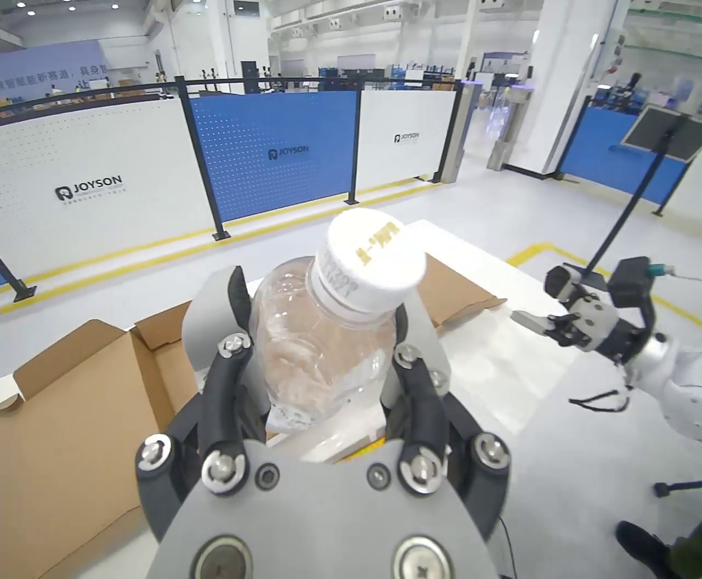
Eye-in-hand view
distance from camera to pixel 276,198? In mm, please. 2497
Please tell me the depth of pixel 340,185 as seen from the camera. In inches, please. 112.5
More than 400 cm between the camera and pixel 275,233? no
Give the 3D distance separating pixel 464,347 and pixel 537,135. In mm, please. 4826
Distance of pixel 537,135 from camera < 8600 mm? yes
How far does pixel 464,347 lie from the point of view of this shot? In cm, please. 54.7
